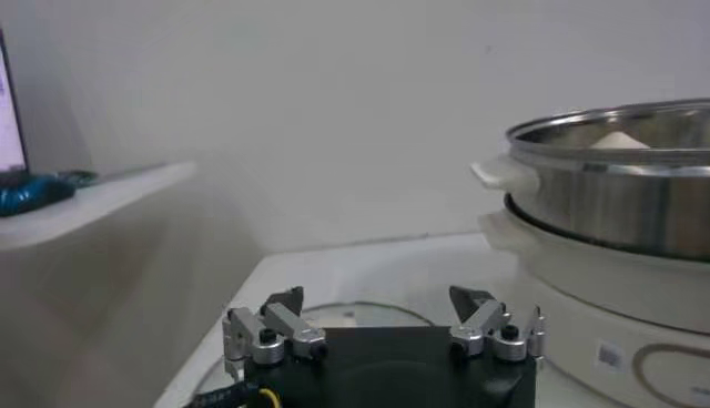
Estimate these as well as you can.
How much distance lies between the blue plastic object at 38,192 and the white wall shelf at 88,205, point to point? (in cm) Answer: 5.7
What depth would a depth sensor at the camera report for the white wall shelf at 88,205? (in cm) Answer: 37.3
